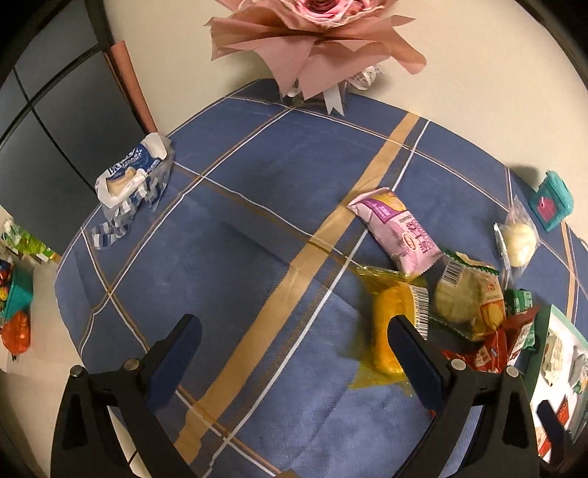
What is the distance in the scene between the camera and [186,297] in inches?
8.60

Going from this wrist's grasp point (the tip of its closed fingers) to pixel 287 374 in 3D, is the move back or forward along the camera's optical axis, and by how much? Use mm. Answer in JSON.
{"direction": "forward", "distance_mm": 48}

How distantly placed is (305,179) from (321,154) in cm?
5.6

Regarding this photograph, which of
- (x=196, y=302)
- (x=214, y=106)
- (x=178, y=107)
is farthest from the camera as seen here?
(x=178, y=107)

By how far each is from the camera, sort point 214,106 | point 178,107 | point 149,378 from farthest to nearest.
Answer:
point 178,107 → point 214,106 → point 149,378

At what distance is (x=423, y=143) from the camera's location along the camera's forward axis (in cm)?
30.2

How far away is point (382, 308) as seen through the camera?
16.2cm

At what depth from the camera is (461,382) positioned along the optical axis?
0.051 metres

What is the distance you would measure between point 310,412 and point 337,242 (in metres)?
0.168

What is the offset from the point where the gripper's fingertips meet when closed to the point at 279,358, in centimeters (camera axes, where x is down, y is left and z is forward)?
(5.9, 1.1, 5.5)

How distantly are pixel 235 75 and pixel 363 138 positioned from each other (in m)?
0.492

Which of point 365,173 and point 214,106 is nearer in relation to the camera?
point 365,173

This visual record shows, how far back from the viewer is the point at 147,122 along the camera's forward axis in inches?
38.78

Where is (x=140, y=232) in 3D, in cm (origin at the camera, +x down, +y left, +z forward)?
(-2.9, 21.7, 26.7)

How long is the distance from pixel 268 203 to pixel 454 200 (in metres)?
0.250

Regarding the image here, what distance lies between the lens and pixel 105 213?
0.263 meters

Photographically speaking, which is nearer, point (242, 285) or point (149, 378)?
point (149, 378)

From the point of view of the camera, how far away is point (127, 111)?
29.86 inches

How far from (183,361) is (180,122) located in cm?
117.6

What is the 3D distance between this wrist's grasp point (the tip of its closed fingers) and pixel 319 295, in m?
0.082

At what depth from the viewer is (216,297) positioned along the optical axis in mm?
216

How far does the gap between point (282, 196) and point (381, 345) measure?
197 millimetres

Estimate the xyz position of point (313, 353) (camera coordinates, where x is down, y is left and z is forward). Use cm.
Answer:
(8.9, -1.8, 18.5)

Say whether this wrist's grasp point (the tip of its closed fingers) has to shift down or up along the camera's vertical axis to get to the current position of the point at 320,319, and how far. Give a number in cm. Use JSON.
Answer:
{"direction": "down", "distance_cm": 2.6}

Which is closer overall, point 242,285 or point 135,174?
point 242,285

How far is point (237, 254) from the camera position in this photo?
9.29 inches

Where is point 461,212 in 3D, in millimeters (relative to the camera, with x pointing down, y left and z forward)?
(-54, -225, 236)
